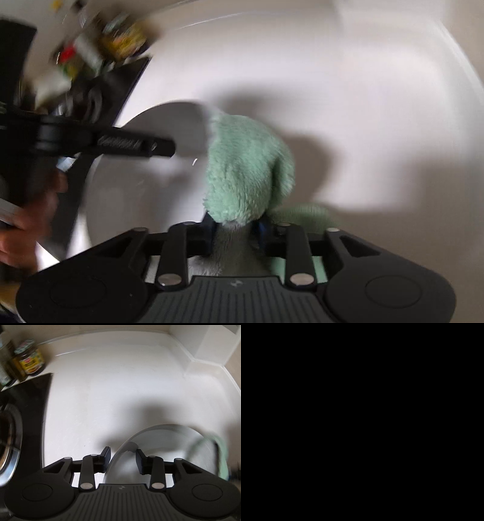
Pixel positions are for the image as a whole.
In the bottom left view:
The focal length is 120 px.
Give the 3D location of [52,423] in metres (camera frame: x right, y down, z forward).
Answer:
(-0.128, 0.000, 0.203)

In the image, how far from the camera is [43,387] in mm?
234

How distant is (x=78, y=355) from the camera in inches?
11.25

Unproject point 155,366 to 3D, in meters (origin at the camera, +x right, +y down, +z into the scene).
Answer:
(0.088, -0.145, 0.277)

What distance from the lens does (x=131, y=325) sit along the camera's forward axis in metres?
0.262

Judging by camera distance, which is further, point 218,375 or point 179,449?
point 218,375

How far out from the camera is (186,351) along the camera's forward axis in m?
0.255

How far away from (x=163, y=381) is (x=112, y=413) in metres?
0.143

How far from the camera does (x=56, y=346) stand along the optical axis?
263mm

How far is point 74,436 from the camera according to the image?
19.5 centimetres

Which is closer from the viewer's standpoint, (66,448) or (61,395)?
(66,448)

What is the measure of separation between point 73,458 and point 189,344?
37.8 cm

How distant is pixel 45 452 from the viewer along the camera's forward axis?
179 mm

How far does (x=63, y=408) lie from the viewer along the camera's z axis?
21.6 cm

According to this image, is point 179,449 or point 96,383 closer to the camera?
point 179,449

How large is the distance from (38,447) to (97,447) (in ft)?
0.364

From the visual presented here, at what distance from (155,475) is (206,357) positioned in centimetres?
31.6
